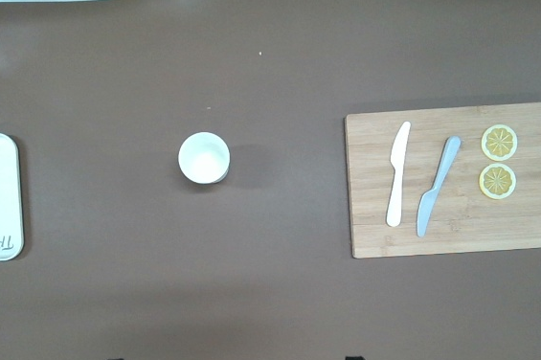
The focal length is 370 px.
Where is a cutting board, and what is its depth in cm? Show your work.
Location: (469, 222)
Edge pixels: (446, 108), (454, 252)
Apparent span = sqrt((454 - 446)^2 + (252 - 108)^2) = 144 px
Actual span: about 23.9 cm
Distance from the camera = focal length * actual span / apparent span = 370 * 23.9 / 144 = 61.4 cm
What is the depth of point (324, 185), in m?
0.625
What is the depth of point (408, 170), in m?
0.610
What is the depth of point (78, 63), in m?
0.635
